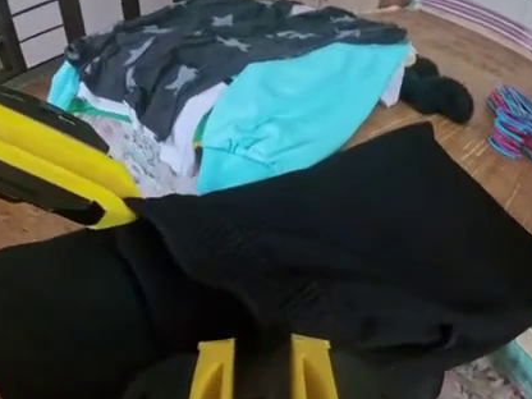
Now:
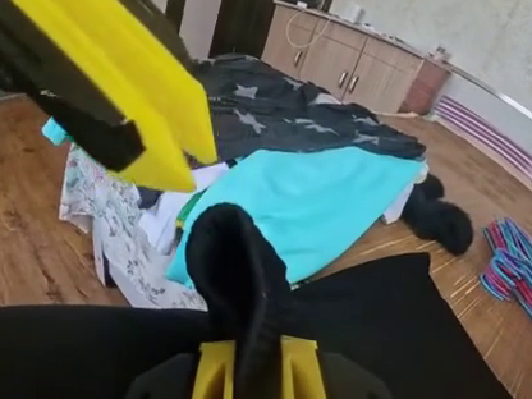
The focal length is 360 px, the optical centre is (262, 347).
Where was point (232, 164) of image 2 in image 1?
[228, 82]
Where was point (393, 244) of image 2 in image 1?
[397, 122]
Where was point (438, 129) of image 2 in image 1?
[423, 17]
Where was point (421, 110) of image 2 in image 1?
[401, 2]
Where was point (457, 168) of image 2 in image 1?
[448, 48]
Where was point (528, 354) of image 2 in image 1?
out of view
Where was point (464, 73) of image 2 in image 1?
out of view
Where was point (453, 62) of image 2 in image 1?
out of view
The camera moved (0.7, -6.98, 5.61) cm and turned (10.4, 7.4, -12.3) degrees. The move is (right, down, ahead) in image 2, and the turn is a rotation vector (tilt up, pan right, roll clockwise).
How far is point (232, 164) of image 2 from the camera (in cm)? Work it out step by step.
Match in image 1: (228, 82)
Lens distortion: too large to triangulate
Estimated depth ≈ 49.9 cm
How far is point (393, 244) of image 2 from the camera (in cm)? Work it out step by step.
Match in image 1: (397, 122)
Lens distortion: too large to triangulate
Estimated depth ≈ 64.2 cm
